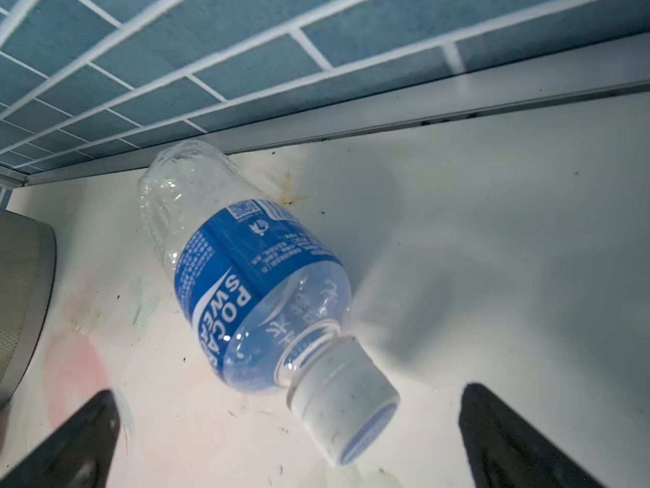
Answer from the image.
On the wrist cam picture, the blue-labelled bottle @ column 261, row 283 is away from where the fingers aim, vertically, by 0.014 m up.
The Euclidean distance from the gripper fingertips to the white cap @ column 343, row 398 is 0.021 m.
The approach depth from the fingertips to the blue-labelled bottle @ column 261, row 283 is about 0.031 m.
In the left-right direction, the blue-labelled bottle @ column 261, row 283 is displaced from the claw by 0.006 m left.
